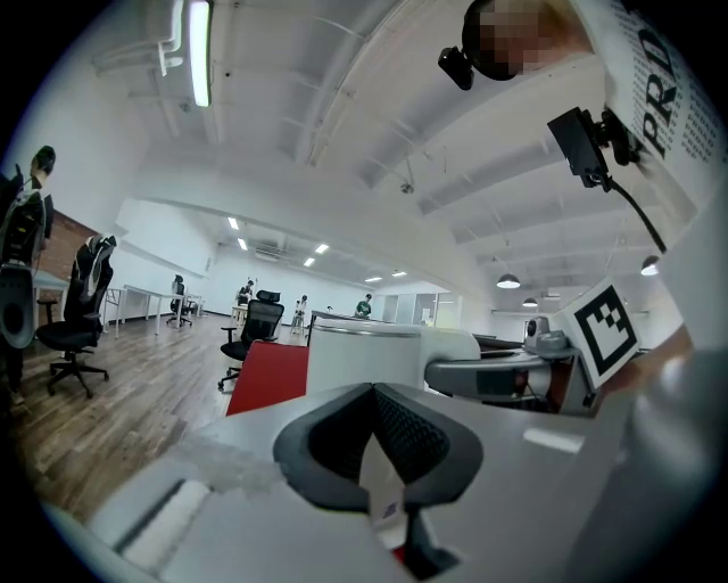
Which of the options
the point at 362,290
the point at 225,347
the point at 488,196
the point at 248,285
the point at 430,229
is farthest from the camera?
the point at 362,290

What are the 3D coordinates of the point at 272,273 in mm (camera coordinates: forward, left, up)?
(4857, 2884, 697)

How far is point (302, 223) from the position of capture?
2.33 m

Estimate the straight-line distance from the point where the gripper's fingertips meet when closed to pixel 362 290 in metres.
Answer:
5.78

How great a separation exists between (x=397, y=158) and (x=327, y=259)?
3.64 m

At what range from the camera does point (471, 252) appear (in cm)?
445.9

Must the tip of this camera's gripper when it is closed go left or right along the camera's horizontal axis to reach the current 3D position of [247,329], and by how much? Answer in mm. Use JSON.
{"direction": "left", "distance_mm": 1409}

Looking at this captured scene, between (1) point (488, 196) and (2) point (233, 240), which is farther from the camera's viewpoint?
(2) point (233, 240)

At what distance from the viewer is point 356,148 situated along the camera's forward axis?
6.896 feet

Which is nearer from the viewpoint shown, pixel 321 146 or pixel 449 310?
pixel 321 146

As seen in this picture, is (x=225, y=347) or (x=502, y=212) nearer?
(x=225, y=347)

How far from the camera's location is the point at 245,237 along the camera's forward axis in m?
4.26

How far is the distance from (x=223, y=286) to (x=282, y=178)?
385.5 centimetres

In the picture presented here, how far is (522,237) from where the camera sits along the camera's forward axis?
314.8cm

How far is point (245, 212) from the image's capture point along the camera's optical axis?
192.3cm

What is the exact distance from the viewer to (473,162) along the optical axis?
199.7 centimetres

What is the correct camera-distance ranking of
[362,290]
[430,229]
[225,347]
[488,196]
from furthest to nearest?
[362,290] > [430,229] > [488,196] > [225,347]

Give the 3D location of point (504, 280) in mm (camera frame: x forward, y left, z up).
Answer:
(2808, -2679, 310)

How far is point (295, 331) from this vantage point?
15.360 ft

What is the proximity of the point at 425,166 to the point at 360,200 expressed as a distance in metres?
1.25

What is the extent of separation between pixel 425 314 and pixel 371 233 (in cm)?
316.8

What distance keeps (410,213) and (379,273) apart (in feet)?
7.62

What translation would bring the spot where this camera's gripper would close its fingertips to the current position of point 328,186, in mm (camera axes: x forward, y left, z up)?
(2379, 635, 1859)

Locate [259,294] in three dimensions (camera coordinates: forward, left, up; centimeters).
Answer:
(194.3, 133.0, 2.8)

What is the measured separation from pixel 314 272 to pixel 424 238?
3.51 meters

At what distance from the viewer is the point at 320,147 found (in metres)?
1.97

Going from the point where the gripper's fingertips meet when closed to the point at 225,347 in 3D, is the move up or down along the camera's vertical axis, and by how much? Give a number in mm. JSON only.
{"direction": "down", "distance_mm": 479}
